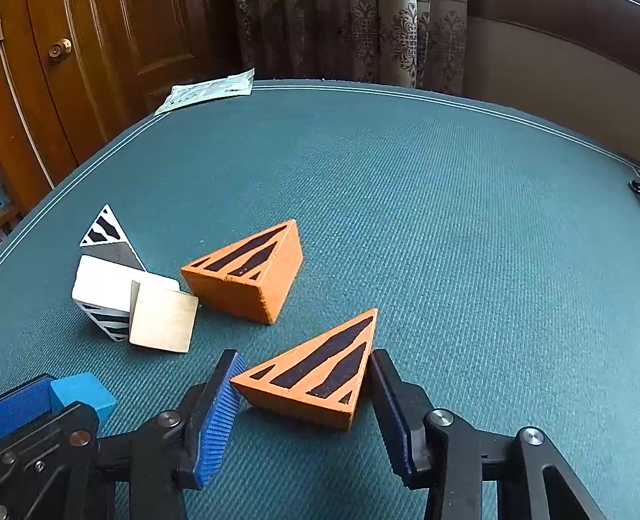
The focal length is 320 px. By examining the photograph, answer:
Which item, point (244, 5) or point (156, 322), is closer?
point (156, 322)

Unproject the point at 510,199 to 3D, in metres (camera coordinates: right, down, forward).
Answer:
(0.136, -0.044, 0.196)

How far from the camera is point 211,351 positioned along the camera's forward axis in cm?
13.6

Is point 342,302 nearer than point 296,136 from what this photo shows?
Yes

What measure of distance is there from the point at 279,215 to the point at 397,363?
0.380ft

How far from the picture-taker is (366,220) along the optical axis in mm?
189

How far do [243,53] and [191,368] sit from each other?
86.7 cm

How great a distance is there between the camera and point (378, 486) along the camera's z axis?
92 millimetres

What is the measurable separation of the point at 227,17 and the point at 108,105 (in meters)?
0.454

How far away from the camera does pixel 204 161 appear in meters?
0.260

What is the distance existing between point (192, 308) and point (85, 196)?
0.747 ft

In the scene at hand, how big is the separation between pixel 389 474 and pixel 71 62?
1112 mm

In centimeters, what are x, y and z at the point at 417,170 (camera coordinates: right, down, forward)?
(7.3, -6.7, 22.3)

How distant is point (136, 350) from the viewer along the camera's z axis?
0.137 m

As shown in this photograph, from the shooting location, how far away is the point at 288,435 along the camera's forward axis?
4.27 inches

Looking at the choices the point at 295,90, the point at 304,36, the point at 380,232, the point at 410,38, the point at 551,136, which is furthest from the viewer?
the point at 304,36

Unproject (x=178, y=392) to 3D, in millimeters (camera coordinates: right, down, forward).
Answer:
(-62, 58, 122)

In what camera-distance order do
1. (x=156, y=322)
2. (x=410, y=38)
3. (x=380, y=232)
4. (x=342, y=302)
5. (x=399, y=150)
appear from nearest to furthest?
(x=156, y=322)
(x=342, y=302)
(x=380, y=232)
(x=399, y=150)
(x=410, y=38)

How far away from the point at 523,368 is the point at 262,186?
0.646 ft

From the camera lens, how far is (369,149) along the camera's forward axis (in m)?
0.248

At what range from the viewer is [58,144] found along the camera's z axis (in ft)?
2.325

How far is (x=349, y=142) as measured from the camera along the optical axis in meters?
0.258
